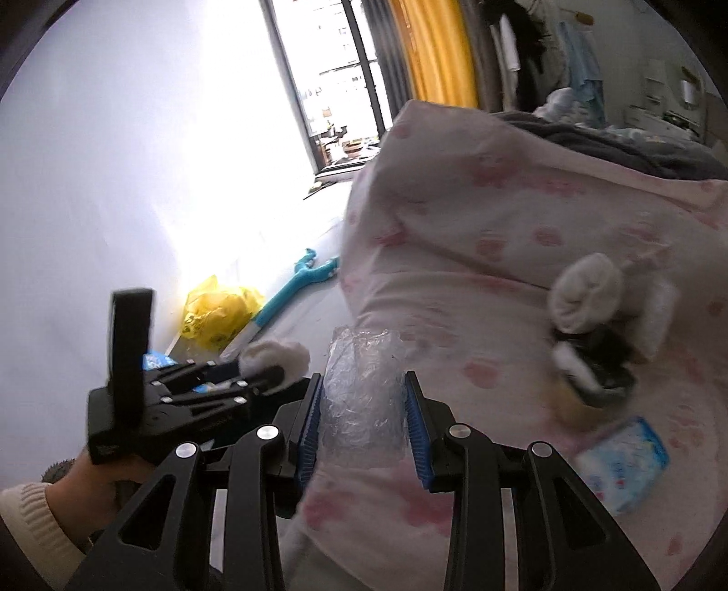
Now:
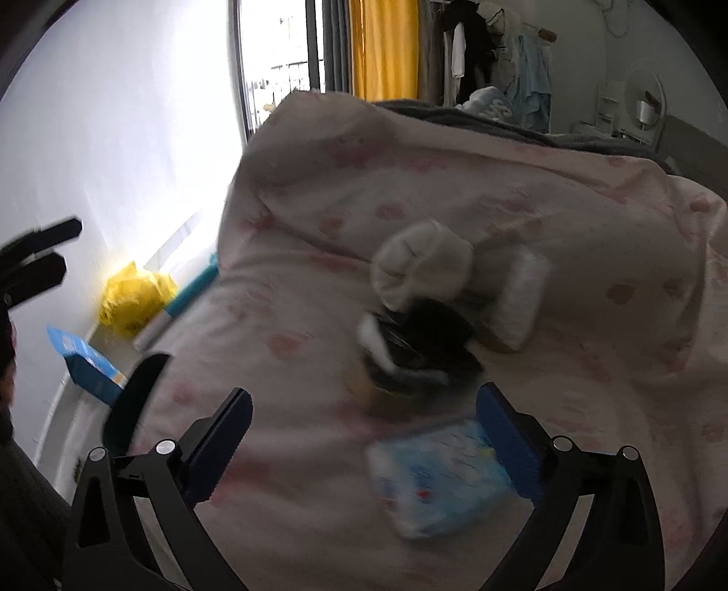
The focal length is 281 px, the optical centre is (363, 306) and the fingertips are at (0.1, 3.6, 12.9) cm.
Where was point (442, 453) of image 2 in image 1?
[626, 450]
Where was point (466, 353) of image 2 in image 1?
[621, 367]
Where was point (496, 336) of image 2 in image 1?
[639, 351]
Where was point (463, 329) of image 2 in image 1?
[626, 349]
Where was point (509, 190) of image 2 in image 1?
[639, 219]
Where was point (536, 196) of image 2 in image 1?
[659, 225]
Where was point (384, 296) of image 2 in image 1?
[562, 321]
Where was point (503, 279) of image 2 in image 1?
[642, 302]
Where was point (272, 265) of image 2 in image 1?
[428, 287]
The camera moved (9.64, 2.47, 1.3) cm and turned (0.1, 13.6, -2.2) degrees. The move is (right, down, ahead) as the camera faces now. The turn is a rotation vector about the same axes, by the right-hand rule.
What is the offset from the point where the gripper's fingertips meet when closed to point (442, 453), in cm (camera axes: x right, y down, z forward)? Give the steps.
Match in image 1: (626, 450)
Lens distortion: too large to triangulate
Depth by eye ≈ 12.1 cm
Right of the camera ≈ 3.9 cm
Down from the camera ≈ 7.2 cm
Offset = (right, down, depth) - fingertips = (3.9, 7.2, 12.1) - (0.1, 3.6, 12.9) = (3.8, 3.6, -0.8) cm
Would the fingertips close on that exact spot? no
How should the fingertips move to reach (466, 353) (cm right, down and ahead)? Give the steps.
Match in image 1: (621, 367)
Lens distortion: too large to triangulate
Depth by eye ≈ 17.4 cm
Right of the camera ≈ 6.8 cm
Down from the camera ≈ 3.1 cm
Offset = (right, down, depth) - fingertips = (6.8, 3.1, 17.4) - (0.1, 3.6, 12.9) = (6.7, -0.5, 4.5) cm
Would the fingertips close on that exact spot? no
